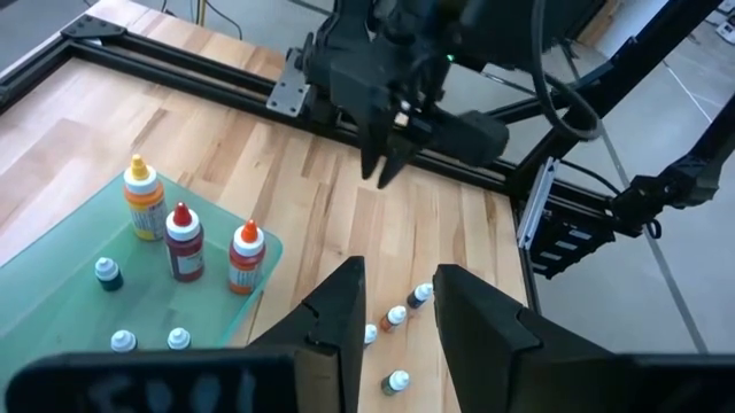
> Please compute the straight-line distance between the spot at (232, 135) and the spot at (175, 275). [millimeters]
~233 mm.
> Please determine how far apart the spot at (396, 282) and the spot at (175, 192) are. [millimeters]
~283 mm.
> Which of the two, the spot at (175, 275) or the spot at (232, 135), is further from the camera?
The spot at (232, 135).
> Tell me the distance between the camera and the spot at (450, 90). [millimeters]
~2400 mm.
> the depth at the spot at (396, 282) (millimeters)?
~486 mm.
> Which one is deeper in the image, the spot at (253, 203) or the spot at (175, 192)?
The spot at (253, 203).
